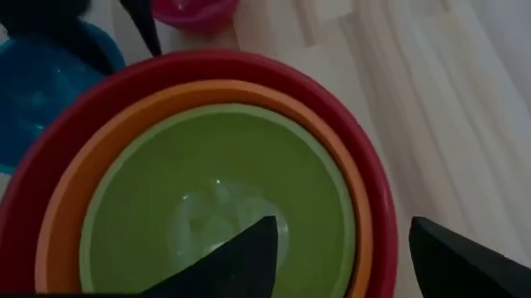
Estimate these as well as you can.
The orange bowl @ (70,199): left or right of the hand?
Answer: left
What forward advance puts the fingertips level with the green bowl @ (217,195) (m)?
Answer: 0.15
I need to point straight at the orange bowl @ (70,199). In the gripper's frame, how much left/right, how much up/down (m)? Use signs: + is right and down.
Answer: -0.19, 0.04
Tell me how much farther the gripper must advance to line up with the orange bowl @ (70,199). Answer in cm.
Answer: 11
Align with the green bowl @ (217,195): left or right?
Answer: left
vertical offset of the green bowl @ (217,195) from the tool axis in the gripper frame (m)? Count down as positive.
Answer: 0.05
